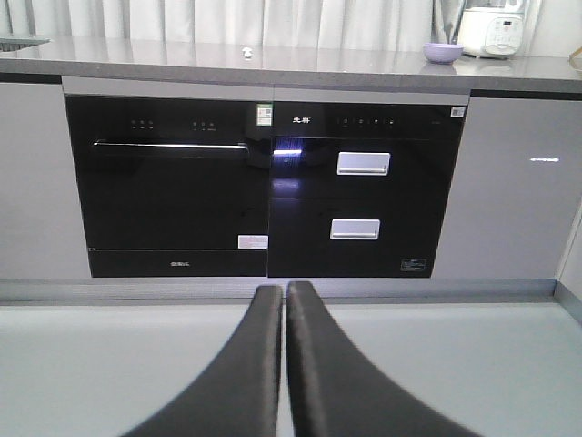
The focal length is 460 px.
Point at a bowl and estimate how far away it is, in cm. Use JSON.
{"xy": [442, 54], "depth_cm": 150.1}
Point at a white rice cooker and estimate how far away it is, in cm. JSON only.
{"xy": [491, 33], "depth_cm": 168.9}
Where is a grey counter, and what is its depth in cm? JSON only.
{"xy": [164, 69], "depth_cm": 126.4}
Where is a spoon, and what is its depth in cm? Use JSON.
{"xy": [245, 52], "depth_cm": 156.4}
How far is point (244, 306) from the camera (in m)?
1.62
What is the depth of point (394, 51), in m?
1.86
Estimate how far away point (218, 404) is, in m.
0.07
